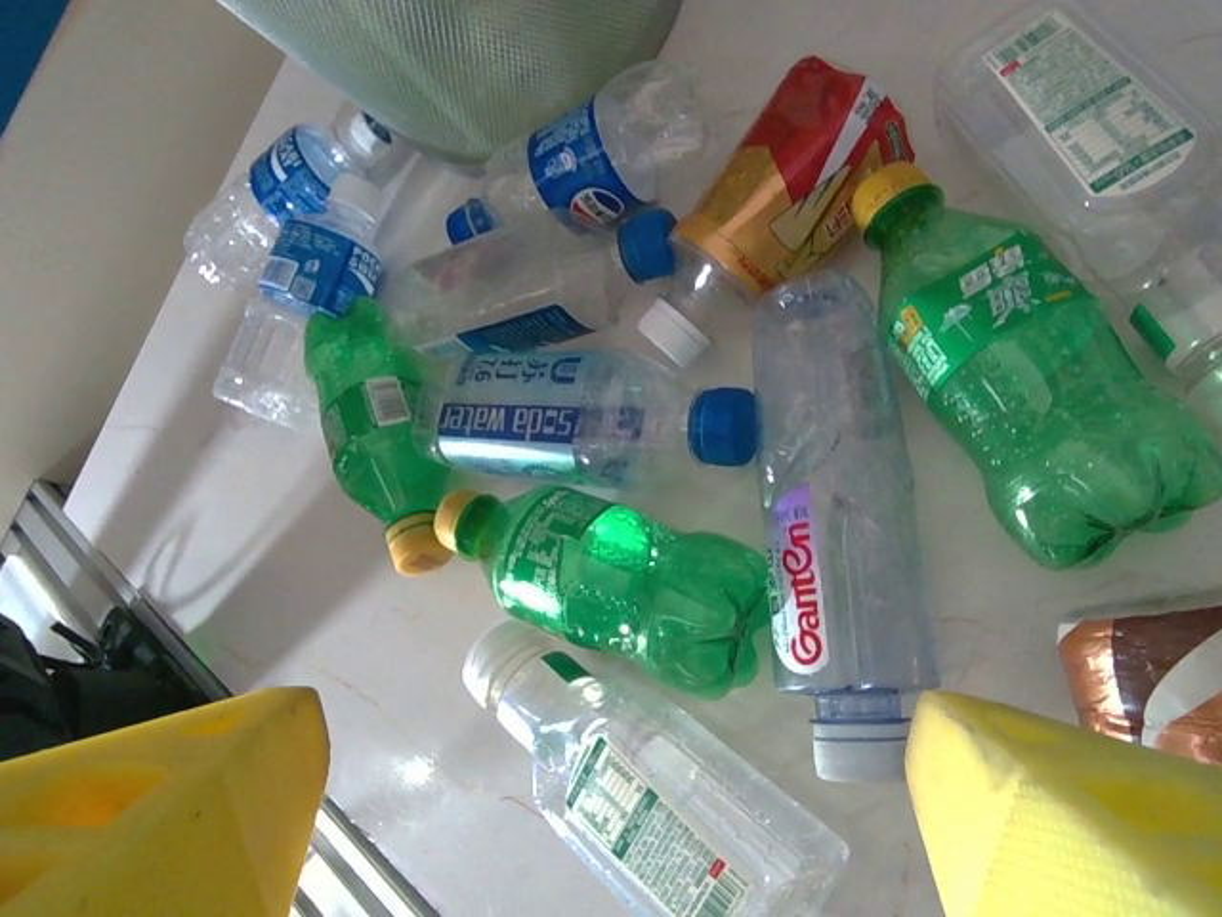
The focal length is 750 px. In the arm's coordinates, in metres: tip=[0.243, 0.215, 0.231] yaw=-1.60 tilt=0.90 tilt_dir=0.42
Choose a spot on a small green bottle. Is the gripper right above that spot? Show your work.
Small green bottle: at (367, 377)
Where the gripper would land: (876, 717)
Gap right in the picture: about -0.237 m
Gap up in the picture: about 0.165 m
Picture right, in the arm's axes = (cos(yaw), sin(yaw)) = (cos(-1.60), sin(-1.60)) = (-0.029, -1.000)
Picture up, in the arm's axes = (-sin(yaw), cos(yaw)) = (1.000, -0.029)
Move = gap right * picture right + gap up * picture up = -0.237 * (-0.029, -1.000) + 0.165 * (1.000, -0.029) = (0.172, 0.232) m
Goal = tip + move = (0.243, 0.215) + (0.172, 0.232) = (0.415, 0.447) m
Distance to move = sqrt(0.172^2 + 0.232^2) = 0.289 m
Lined up (within 0.02 m)? 0.289 >= 0.02, so no
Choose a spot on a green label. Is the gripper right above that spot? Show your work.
Green label: at (965, 310)
Where the gripper would land: (876, 717)
Gap right in the picture: about 0.044 m
Gap up in the picture: about 0.126 m
Picture right, in the arm's axes = (cos(yaw), sin(yaw)) = (cos(-1.60), sin(-1.60)) = (-0.029, -1.000)
Picture up, in the arm's axes = (-sin(yaw), cos(yaw)) = (1.000, -0.029)
Move = gap right * picture right + gap up * picture up = 0.044 * (-0.029, -1.000) + 0.126 * (1.000, -0.029) = (0.125, -0.048) m
Goal = tip + move = (0.243, 0.215) + (0.125, -0.048) = (0.368, 0.167) m
Distance to move = sqrt(0.125^2 + (-0.048)^2) = 0.134 m
Lined up (within 0.02 m)? 0.134 >= 0.02, so no
